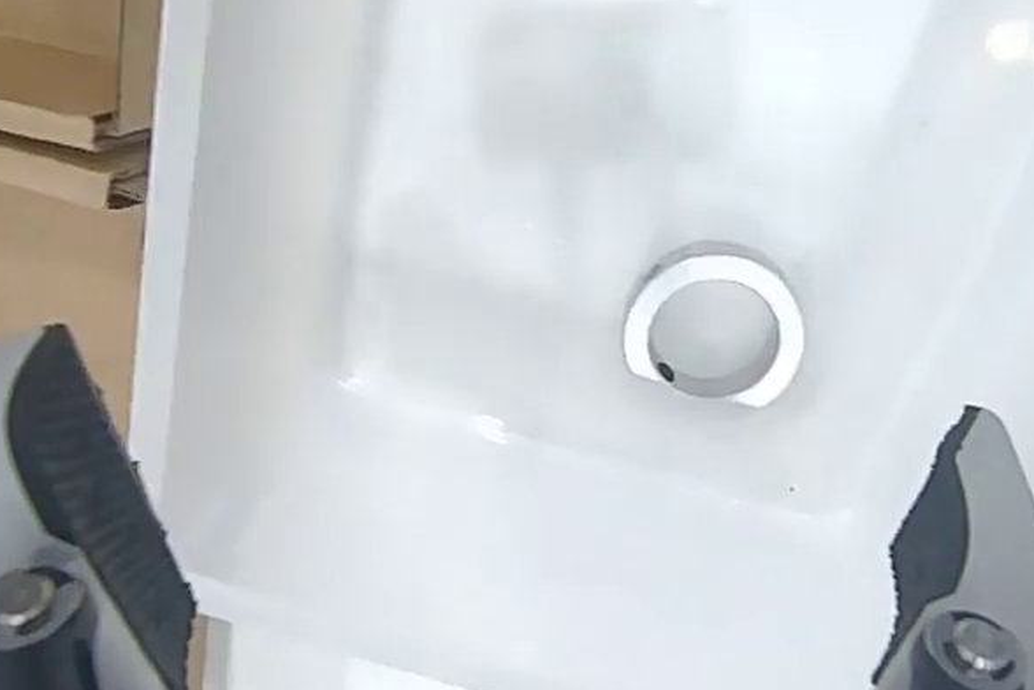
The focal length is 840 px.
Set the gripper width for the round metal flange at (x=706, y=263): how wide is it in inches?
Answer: roughly 1.9 inches
